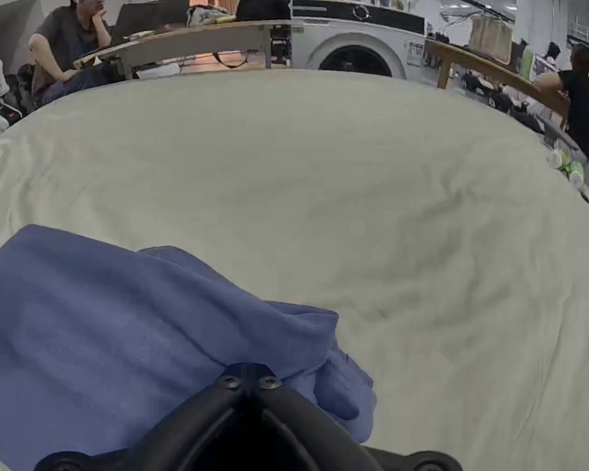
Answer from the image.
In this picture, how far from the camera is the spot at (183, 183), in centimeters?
Around 22.4 centimeters

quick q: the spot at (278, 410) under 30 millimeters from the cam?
No

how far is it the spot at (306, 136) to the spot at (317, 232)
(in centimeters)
Around 16.5 centimeters

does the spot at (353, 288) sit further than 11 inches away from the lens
No

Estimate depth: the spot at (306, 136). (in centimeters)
Around 30.6 centimeters

